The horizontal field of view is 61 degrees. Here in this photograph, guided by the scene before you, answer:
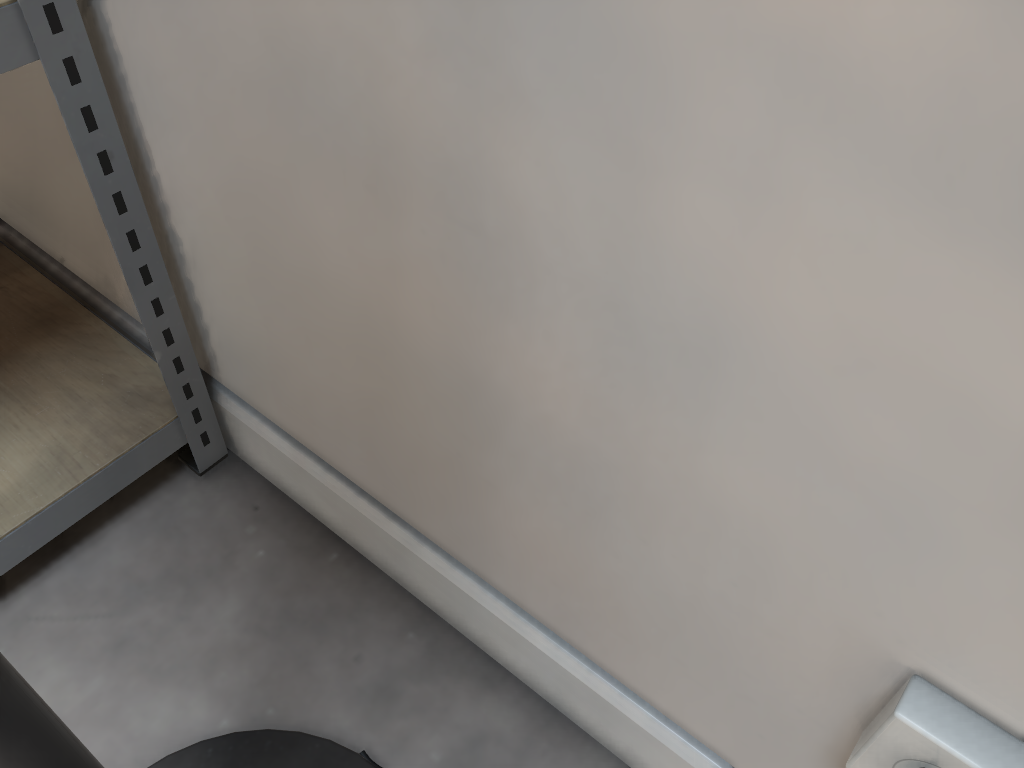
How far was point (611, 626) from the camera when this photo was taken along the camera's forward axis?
25.96 inches

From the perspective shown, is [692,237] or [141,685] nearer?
[692,237]

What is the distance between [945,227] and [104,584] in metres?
0.825

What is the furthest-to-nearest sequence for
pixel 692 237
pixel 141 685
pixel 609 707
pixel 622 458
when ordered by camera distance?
pixel 141 685, pixel 609 707, pixel 622 458, pixel 692 237

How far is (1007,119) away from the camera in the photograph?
28.1cm

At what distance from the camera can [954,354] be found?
13.46 inches

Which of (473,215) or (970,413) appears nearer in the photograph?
(970,413)

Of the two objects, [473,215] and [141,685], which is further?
[141,685]

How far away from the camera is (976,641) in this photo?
423mm

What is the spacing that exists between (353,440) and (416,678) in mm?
232

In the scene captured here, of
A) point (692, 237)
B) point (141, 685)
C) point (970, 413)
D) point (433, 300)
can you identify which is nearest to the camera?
point (970, 413)

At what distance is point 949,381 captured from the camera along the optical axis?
350 millimetres

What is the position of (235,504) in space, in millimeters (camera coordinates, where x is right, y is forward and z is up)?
(-298, 929, -130)

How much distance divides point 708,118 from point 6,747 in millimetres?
360

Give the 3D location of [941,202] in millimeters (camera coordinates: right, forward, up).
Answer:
(155, 311, 65)

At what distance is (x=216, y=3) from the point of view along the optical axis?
1.729ft

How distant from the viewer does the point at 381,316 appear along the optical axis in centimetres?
61.5

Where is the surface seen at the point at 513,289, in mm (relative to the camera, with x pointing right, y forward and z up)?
(1, 500, 55)

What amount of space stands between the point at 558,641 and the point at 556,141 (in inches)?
18.06

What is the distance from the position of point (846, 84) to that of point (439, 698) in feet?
2.141

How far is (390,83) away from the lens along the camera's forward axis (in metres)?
0.466

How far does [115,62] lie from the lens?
0.654m

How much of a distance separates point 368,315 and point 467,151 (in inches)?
7.92
